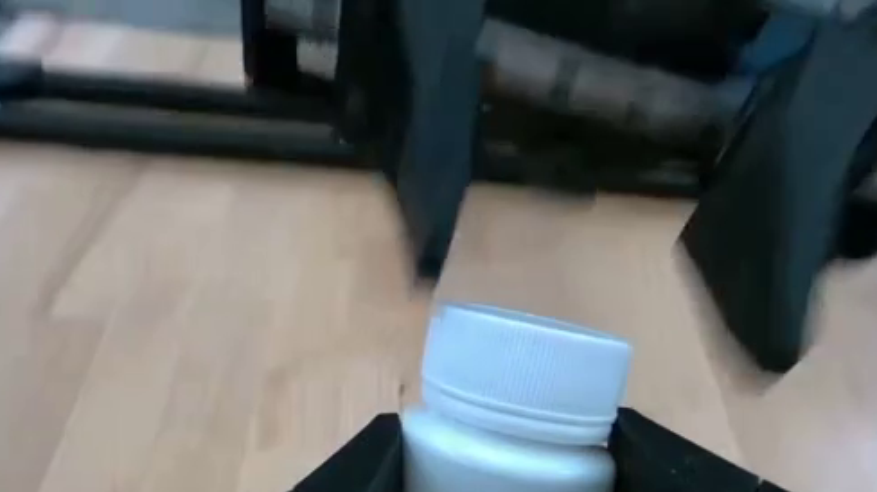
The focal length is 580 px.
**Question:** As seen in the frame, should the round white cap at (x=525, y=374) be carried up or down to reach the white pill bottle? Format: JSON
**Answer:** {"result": "down"}

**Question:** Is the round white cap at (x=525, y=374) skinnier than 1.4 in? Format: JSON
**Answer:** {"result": true}

